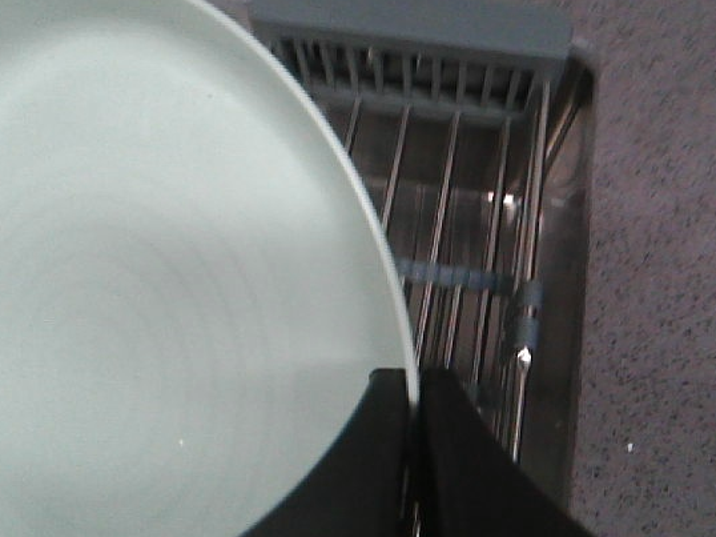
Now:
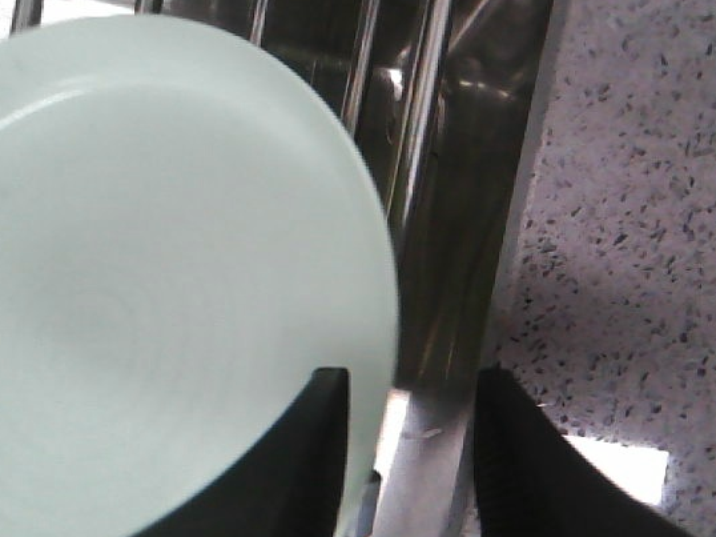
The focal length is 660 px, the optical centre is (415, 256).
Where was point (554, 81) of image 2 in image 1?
[603, 112]
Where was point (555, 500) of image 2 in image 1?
on the gripper
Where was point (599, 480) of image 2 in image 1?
on the gripper
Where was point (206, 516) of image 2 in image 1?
on the gripper
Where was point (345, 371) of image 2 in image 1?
on the gripper
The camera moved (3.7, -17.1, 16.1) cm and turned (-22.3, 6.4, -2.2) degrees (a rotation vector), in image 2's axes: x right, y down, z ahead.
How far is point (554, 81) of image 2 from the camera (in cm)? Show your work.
Match in image 1: (603, 112)
Lens distortion: small
Corrected for the turn = (603, 112) rotated by (22.3, -6.4, 2.2) degrees = (562, -182)
Shift in y = -182 − 81 = -263 px
Pixels from centre = -182 − 256 = -438 px
Depth = (focal length × move down − pixels from centre × move ahead) / shift = (660 × (-17.1) − (-438) × 16.1) / (-263) = (-11286 − (-7051.8)) / (-263) = -4234.2 / (-263) = 16.1 cm
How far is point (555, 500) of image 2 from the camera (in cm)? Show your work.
Match in image 1: it moves with the camera, so can't triangulate
Depth by eye ≈ 7.7 cm
